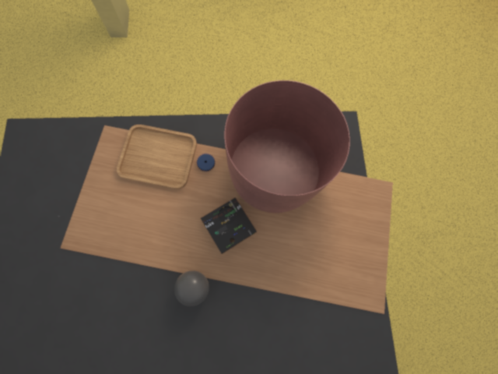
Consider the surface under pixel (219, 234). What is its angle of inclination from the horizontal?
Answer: 0 degrees.
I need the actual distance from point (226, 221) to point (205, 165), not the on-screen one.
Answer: 5.4 in.
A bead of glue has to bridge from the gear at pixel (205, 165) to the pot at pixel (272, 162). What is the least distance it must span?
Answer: 1.4 in.
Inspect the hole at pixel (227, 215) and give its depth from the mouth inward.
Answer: 0.4 in.
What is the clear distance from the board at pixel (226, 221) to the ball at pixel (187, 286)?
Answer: 2.2 in.
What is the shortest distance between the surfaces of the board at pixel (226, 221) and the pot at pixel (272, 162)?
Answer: 0.4 in.
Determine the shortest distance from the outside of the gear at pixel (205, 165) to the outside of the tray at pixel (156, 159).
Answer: 0.4 in.
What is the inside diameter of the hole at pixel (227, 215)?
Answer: 1.5 in.
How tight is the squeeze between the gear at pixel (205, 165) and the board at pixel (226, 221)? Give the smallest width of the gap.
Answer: 3.4 in.
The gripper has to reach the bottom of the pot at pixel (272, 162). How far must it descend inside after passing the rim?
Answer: 7.1 in.
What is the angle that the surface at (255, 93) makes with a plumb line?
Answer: 0 degrees.
